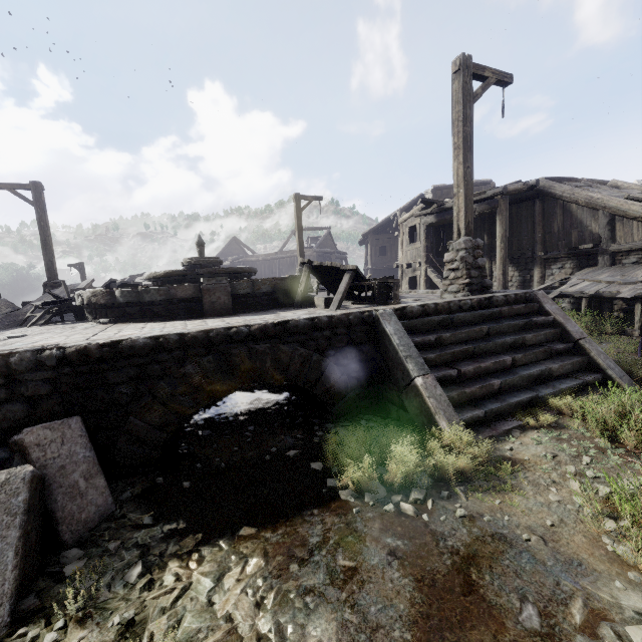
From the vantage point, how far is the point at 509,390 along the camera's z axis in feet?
15.8

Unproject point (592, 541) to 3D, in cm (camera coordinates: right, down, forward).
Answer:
(210, 170, 248)

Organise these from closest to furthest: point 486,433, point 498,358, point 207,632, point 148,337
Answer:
point 207,632 < point 148,337 < point 486,433 < point 498,358

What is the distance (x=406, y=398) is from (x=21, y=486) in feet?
13.4

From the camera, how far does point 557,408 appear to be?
4.61 m

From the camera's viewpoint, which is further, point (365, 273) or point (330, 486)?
point (365, 273)

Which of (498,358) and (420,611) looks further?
(498,358)

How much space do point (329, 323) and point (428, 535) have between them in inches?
109

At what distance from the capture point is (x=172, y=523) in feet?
9.78

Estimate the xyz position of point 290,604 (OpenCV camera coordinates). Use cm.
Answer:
(-21, 190, 216)

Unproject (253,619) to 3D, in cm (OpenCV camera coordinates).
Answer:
(-44, 193, 208)

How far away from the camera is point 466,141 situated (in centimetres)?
653

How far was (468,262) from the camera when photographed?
21.7 ft

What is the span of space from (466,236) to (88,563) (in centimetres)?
748

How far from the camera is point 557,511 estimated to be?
2807mm

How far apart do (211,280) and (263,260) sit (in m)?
31.7

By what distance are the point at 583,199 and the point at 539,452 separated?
42.0 feet

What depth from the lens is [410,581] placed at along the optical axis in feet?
7.41

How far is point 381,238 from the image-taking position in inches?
1204

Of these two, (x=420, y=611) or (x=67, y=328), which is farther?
(x=67, y=328)

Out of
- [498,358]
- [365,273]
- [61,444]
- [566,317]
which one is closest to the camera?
[61,444]

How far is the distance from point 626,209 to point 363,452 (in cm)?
1359

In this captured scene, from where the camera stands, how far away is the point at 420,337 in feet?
16.1
